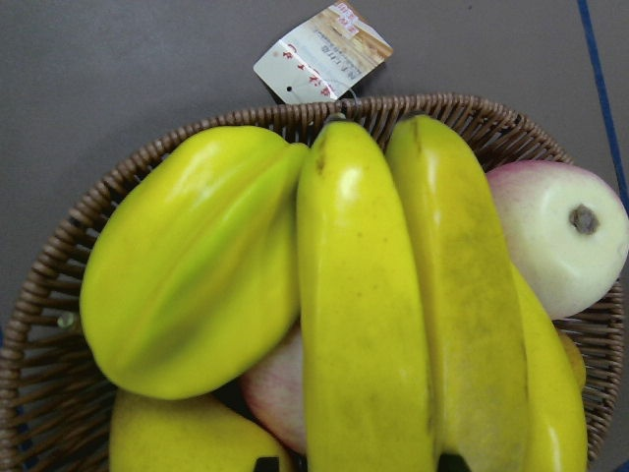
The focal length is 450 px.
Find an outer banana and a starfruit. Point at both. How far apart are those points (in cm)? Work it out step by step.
Outer banana: at (365, 315), depth ≈ 12.1 cm
Starfruit: at (192, 265), depth ≈ 13.8 cm
Offset across the image ≈ 5.2 cm
Depth offset = 13.8 - 12.1 = 1.7 cm
Straight-line distance = √(offset across the image² + depth offset²) = √(5.2² + 1.7²) = 5.5 cm
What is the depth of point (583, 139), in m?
0.326
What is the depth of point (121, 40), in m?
0.208
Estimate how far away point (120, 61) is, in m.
0.208
